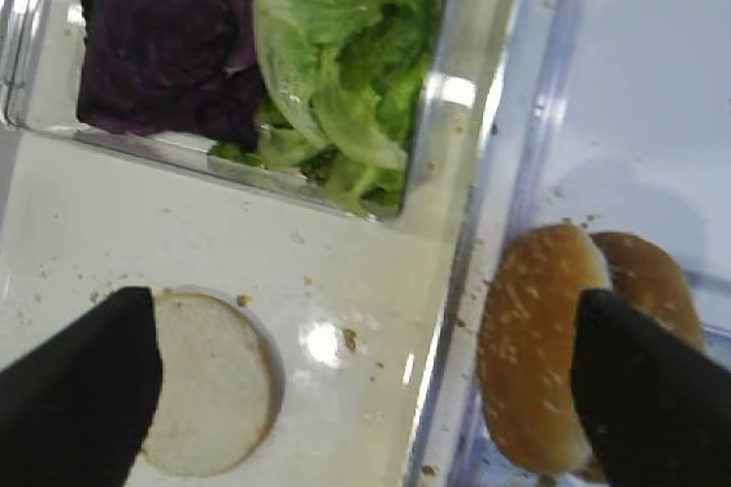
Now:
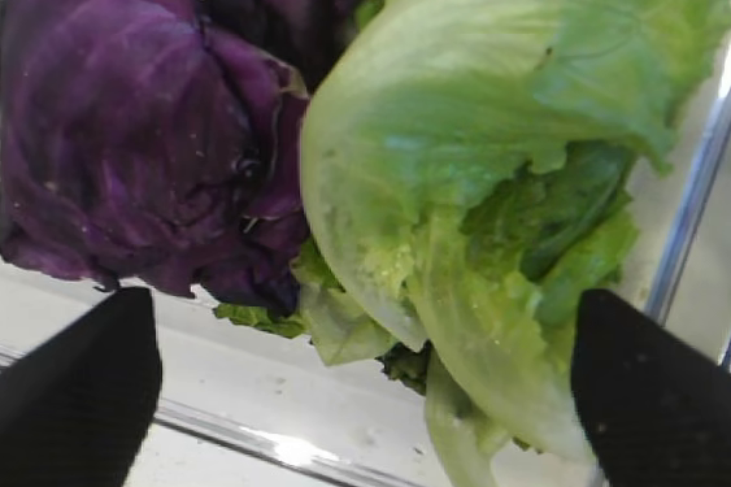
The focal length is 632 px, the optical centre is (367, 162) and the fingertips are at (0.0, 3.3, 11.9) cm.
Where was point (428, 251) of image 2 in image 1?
[321, 78]
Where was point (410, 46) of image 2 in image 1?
out of view
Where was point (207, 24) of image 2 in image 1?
out of view
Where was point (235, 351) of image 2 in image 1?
[219, 185]
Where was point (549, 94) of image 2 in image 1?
out of view
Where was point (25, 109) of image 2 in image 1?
[112, 8]
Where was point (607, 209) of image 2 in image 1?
[416, 60]
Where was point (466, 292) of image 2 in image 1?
[341, 97]
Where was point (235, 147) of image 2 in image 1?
[220, 19]
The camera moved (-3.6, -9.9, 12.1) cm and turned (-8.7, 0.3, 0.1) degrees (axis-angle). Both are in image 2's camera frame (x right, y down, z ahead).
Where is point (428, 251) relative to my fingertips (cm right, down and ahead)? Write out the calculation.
Same point in image 1: (321, 78)
Lens distortion: small
Without the rotation = (321, 78) rotated by (8.7, -0.3, -0.1) degrees = (316, -22)
Shift in y = -22 - 251 = -273 px
Pixels from centre = -22 - 162 = -184 px
Depth = (focal length * move down - pixels from centre * move ahead) / shift = (632 * (-9.9) - (-184) * 12.1) / (-273) = (-6256.8 - (-2226.4)) / (-273) = -4030.4 / (-273) = 14.8 cm
Right of the camera = (x - centre x) * depth / focal length = (428 - 367) * 14.8 / 632 = 1.4 cm
Down from the camera = (y - centre y) * depth / focal length = (251 - 162) * 14.8 / 632 = 2.1 cm
Offset = (right, down, depth) - fingertips = (1.4, 2.1, 14.8) - (0.0, 3.3, 11.9) = (1.4, -1.2, 2.9) cm
Between the fingers? no
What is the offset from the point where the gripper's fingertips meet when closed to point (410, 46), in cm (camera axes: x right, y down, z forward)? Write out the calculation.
Same point in image 1: out of view, so can't triangulate
Depth by eye ≈ 11.8 cm
Right of the camera = (x - centre x) * depth / focal length = (410 - 367) * 11.8 / 632 = 0.8 cm
Down from the camera = (y - centre y) * depth / focal length = (46 - 162) * 11.8 / 632 = -2.2 cm
Offset = (right, down, depth) - fingertips = (0.8, -2.2, 11.8) - (0.0, 3.3, 11.9) = (0.8, -5.5, -0.1) cm
Between the fingers? no
